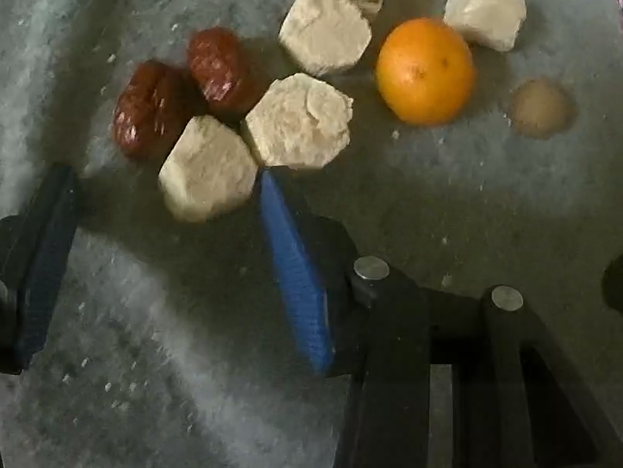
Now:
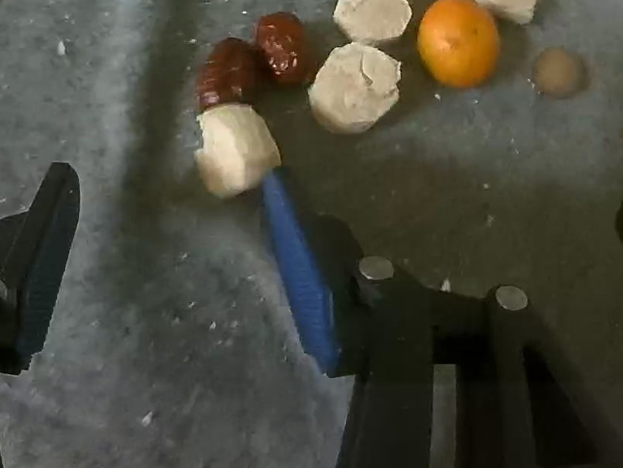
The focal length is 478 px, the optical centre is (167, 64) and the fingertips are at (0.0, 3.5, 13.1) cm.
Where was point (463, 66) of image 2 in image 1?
[429, 100]
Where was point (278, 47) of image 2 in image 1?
[211, 68]
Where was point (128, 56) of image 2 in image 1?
[33, 73]
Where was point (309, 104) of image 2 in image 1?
[246, 140]
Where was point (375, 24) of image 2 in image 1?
[327, 47]
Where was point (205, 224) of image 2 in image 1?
[108, 272]
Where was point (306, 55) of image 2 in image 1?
[243, 79]
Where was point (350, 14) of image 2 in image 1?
[298, 34]
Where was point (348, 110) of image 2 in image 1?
[289, 154]
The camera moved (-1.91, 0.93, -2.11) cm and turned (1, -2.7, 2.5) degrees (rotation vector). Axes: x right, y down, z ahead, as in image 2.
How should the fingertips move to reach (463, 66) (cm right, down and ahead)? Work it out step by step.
In image 1: (429, 100)
Lens distortion: too large to triangulate
Estimated depth ≈ 14.4 cm
Right of the camera ≈ 10.4 cm
Down from the camera ≈ 0.1 cm
From the fingertips = (right, down, depth) - fingertips = (10.4, 0.1, 14.4) - (0.0, 3.5, 13.1) = (10.4, -3.4, 1.3) cm
Between the fingers? no
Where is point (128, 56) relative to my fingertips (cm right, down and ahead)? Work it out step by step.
In image 1: (33, 73)
Lens distortion: small
With the camera's turn undone = (33, 73) rotated by (-1, 2.7, -2.5) degrees = (58, 86)
Disparity in x = 58 - 128 = -70 px
Pixels from centre = 58 - 167 = -109 px
Depth = (focal length * move right - pixels from centre * move ahead) / disparity = (478 * (-1.91) - (-109) * (-2.11)) / (-70) = (-912.98 - 229.99) / (-70) = -1142.97 / (-70) = 16.3 cm
Right of the camera = (x - centre x) * depth / focal length = (128 - 167) * 16.3 / 478 = -1.3 cm
Down from the camera = (y - centre y) * depth / focal length = (56 - 64) * 16.3 / 478 = -0.3 cm
From the fingertips = (right, down, depth) - fingertips = (-1.3, -0.3, 16.3) - (0.0, 3.5, 13.1) = (-1.3, -3.8, 3.2) cm
Between the fingers? no
